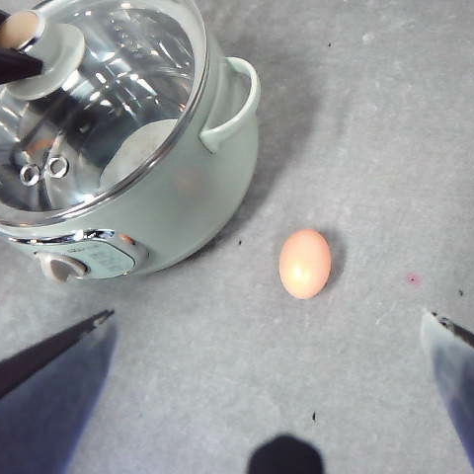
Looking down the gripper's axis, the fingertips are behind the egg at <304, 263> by 20.6 centimetres.
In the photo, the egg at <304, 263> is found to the right of the gripper.
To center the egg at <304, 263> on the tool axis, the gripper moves 2.0 centimetres right and 7.6 centimetres down.
